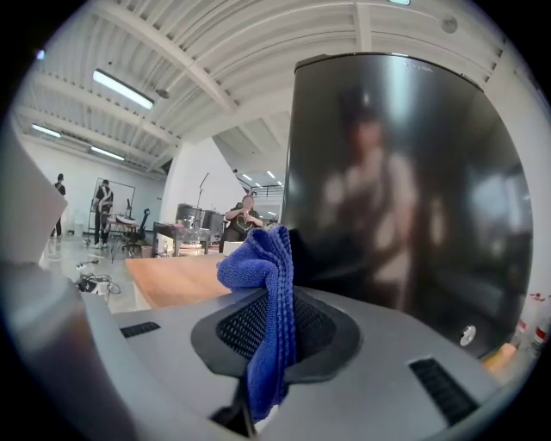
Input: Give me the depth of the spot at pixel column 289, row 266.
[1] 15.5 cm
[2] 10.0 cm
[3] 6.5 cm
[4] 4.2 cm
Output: [2] 10.0 cm
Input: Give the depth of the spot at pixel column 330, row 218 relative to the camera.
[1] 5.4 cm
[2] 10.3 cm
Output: [2] 10.3 cm
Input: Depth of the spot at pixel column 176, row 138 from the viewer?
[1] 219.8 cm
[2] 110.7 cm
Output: [1] 219.8 cm
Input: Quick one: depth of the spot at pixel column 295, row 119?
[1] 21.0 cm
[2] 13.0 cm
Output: [2] 13.0 cm
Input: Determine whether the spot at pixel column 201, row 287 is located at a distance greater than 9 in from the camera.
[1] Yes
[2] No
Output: [1] Yes
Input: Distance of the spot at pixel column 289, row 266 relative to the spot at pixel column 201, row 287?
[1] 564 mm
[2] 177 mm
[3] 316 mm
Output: [3] 316 mm
